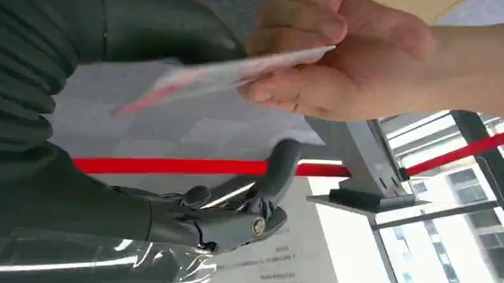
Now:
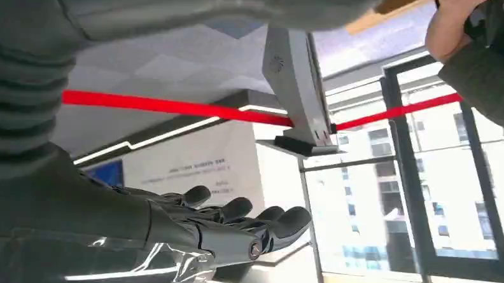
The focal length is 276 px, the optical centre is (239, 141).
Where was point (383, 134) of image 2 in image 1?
[470, 175]
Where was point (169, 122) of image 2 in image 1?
[222, 185]
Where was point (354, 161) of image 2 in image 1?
[438, 211]
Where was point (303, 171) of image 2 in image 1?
[376, 228]
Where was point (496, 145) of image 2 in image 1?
out of view
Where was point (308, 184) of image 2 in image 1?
[385, 243]
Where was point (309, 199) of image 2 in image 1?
[390, 260]
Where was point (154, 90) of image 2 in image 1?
[202, 155]
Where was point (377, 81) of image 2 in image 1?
[449, 114]
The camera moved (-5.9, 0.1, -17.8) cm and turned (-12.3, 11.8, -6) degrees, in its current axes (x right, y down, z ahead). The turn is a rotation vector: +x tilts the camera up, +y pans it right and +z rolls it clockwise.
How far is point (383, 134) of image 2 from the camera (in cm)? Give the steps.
Same point in image 1: (470, 175)
Lens distortion: small
Corrected for the turn = (470, 175) rotated by (12.3, -11.8, 6) degrees = (384, 133)
Disparity in x = 384 − 383 = 1 px, too small to triangulate
Estimated depth ≈ 356.9 cm
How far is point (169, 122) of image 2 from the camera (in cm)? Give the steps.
Same point in image 1: (222, 185)
Lens distortion: small
Corrected for the turn = (222, 185) rotated by (12.3, -11.8, 6) degrees = (162, 121)
Disparity in x = 162 − 169 = -7 px, too small to triangulate
Estimated depth ≈ 437.8 cm
